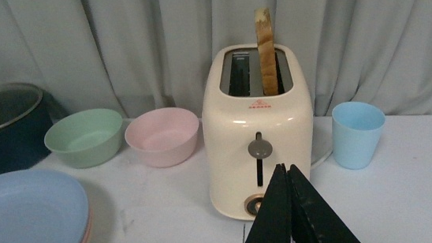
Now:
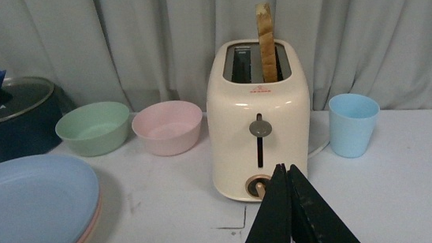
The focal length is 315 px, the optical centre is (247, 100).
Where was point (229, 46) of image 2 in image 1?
[226, 53]
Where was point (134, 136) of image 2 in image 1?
[127, 146]
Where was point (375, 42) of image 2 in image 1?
[381, 47]
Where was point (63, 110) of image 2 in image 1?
[53, 116]
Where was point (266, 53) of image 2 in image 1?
[266, 63]
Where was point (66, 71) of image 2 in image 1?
[55, 77]
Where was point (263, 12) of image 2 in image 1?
[263, 19]
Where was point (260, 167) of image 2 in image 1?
[260, 186]
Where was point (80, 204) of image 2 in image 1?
[70, 223]
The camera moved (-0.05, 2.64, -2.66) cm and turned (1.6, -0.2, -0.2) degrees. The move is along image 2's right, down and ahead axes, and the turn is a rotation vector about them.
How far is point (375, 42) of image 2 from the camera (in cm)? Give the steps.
Same point in image 1: (381, 47)
Lens distortion: small
With the camera's turn undone = (381, 47) rotated by (-1.6, 0.2, 0.2) degrees = (382, 56)
Disparity in y = 56 - 42 = 14 px
Pixels from centre = 56 - 100 = -44 px
Depth = (focal length · move down - pixels from centre · move ahead) / disparity = (315 · 2.64 - (-44) · (-2.66)) / 14 = (831.6 - 117.04) / 14 = 714.56 / 14 = 51.0 cm
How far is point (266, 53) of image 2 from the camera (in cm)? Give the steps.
Same point in image 1: (266, 63)
Lens distortion: small
With the camera's turn undone = (266, 63) rotated by (-1.6, 0.2, 0.2) degrees = (267, 72)
Disparity in y = 72 - 53 = 19 px
Pixels from centre = 72 - 100 = -28 px
Depth = (focal length · move down - pixels from centre · move ahead) / disparity = (315 · 2.64 - (-28) · (-2.66)) / 19 = (831.6 - 74.48) / 19 = 757.12 / 19 = 39.8 cm
